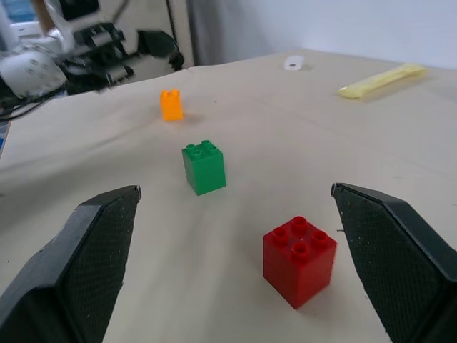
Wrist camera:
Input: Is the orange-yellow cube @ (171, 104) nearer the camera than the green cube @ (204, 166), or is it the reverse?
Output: The green cube, it seems.
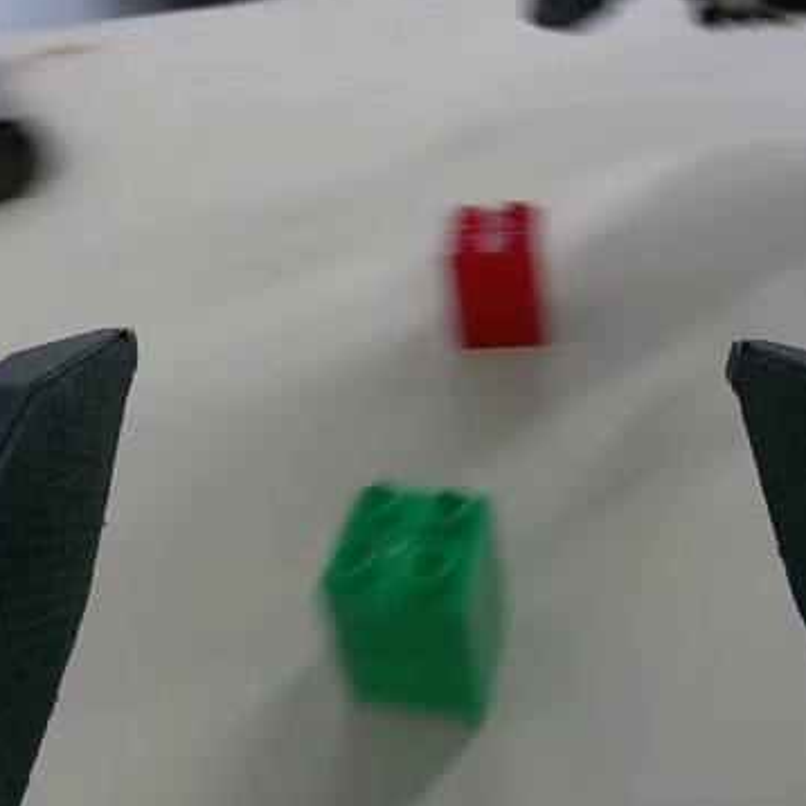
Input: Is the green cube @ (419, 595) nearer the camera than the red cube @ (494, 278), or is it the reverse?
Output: The green cube, it seems.
